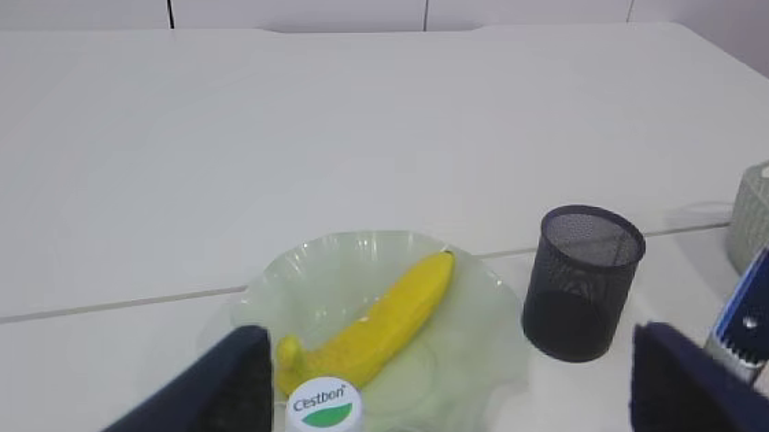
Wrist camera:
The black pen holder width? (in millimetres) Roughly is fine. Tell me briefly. For the black pen holder, the width is 77 millimetres.
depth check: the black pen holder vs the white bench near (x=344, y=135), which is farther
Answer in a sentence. Of the black pen holder and the white bench, the camera is farther from the white bench.
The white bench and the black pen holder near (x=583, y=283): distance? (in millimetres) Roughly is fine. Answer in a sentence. Between the white bench and the black pen holder, the distance is 413 millimetres.
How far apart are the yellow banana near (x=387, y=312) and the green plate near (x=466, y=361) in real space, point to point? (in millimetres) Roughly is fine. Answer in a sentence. The distance of the yellow banana from the green plate is about 76 millimetres.
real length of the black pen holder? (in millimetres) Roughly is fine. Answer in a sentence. At full length, the black pen holder measures close to 129 millimetres.
